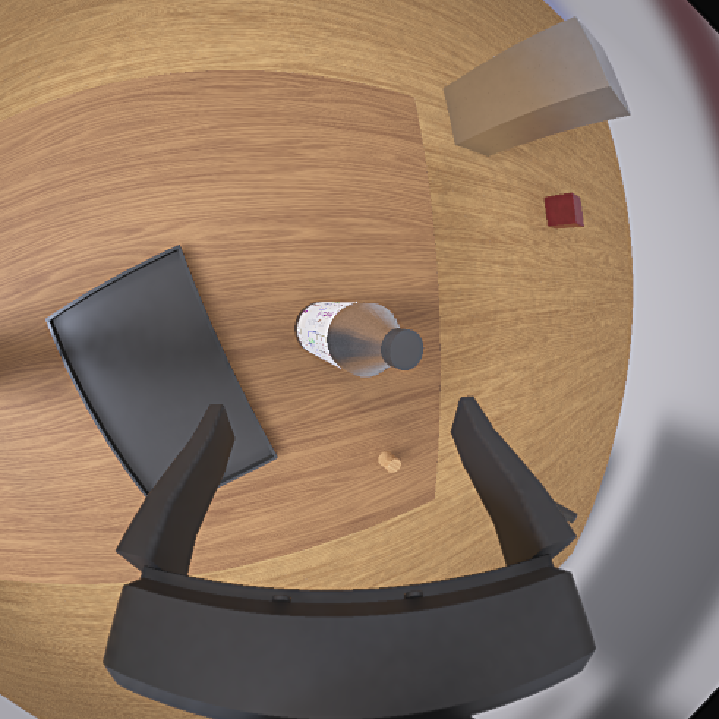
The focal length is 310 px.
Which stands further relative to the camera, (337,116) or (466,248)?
(466,248)

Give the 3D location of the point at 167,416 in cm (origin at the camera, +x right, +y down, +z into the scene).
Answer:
(-22.9, 6.9, 31.9)

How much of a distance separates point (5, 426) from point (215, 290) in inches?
14.39

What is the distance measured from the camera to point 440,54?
116.3 cm

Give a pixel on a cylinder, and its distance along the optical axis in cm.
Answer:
(390, 462), 44.6 cm

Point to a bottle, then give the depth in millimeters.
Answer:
(358,337), 247 millimeters

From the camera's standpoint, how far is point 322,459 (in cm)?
42.8

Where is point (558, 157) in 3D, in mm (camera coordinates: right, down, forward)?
(1621, -1598, 1764)

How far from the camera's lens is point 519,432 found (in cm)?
192.4

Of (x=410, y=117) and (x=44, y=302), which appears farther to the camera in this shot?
(x=410, y=117)

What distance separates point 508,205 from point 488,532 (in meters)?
2.316

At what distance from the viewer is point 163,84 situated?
0.751 ft

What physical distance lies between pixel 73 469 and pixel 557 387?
104.14 inches

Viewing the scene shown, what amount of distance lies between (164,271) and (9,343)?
0.241 meters

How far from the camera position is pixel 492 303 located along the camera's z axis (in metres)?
1.568

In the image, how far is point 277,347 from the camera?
372 mm

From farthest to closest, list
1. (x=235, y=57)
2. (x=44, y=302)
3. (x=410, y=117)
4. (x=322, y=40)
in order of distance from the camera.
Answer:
(x=322, y=40) → (x=235, y=57) → (x=410, y=117) → (x=44, y=302)

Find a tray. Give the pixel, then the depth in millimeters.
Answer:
(154, 369), 304 millimeters

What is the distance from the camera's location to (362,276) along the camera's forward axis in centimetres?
40.6

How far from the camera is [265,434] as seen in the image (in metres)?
0.383
